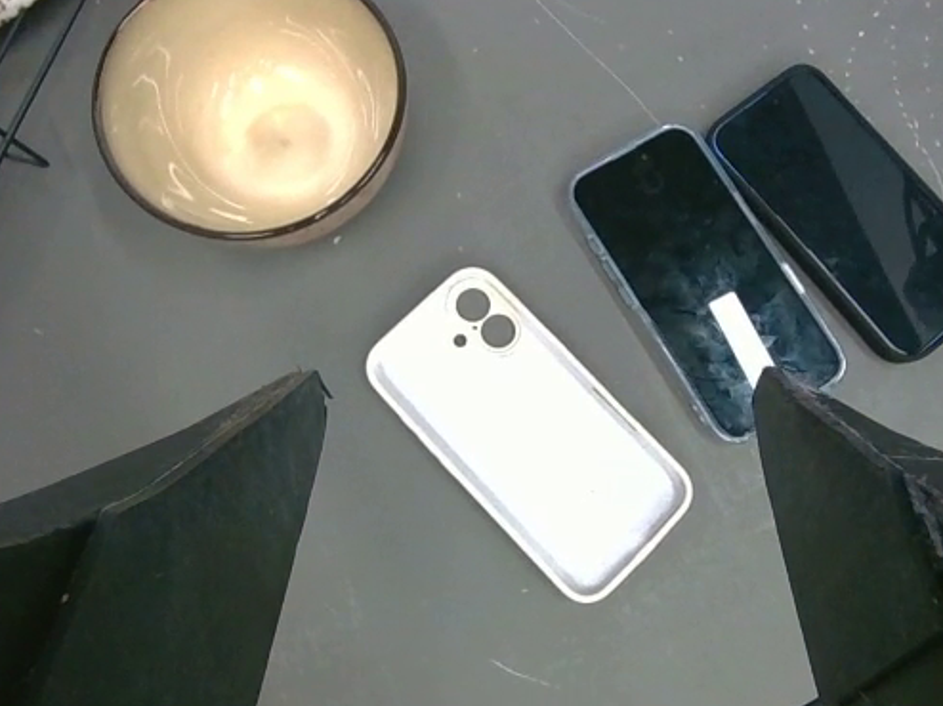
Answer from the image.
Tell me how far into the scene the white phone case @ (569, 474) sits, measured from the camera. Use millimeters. about 341 mm
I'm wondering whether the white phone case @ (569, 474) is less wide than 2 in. no
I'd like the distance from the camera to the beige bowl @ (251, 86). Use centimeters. about 35.6 cm
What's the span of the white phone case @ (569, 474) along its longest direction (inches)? about 6.1 in
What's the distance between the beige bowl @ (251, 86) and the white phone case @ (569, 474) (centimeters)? about 23.7 cm
